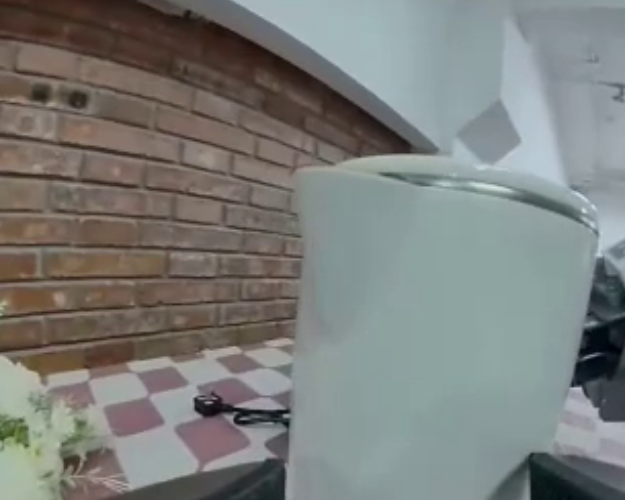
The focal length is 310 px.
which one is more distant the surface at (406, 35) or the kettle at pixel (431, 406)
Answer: Comparing the surface at (406, 35) with the kettle at pixel (431, 406), the object at greater depth is the surface at (406, 35).
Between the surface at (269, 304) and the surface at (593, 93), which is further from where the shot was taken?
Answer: For the surface at (593, 93) versus the surface at (269, 304), the deeper object is the surface at (593, 93).
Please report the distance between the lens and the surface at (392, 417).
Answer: From the viewpoint of this photo, the surface at (392, 417) is 6.2cm away.
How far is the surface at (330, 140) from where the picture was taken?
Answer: Seen from the camera, the surface at (330, 140) lies at a depth of 93.2cm.
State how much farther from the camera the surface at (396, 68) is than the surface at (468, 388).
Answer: Depth-wise, the surface at (396, 68) exceeds the surface at (468, 388) by 82.5cm.
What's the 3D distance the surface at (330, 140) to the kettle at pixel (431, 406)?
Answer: The distance separating the surface at (330, 140) and the kettle at pixel (431, 406) is roughly 94.4cm.
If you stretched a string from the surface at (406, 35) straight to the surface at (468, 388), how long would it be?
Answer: The surface at (406, 35) and the surface at (468, 388) sit about 112.8cm from each other.
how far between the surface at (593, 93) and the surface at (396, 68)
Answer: The Euclidean distance from the surface at (593, 93) to the surface at (396, 68) measures 292.5cm.
